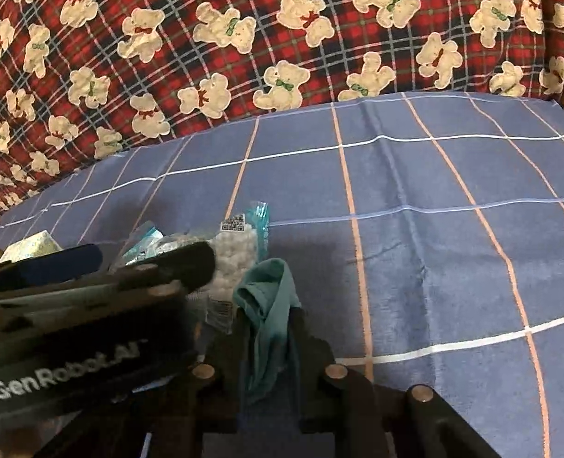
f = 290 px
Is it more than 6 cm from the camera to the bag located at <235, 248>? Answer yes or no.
Yes
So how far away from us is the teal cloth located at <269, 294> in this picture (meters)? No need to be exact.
Approximately 0.11 m
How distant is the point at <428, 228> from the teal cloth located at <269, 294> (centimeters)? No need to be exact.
Approximately 11 cm
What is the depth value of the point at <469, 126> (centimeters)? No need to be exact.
Approximately 22 cm
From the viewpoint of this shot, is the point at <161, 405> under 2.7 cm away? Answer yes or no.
No
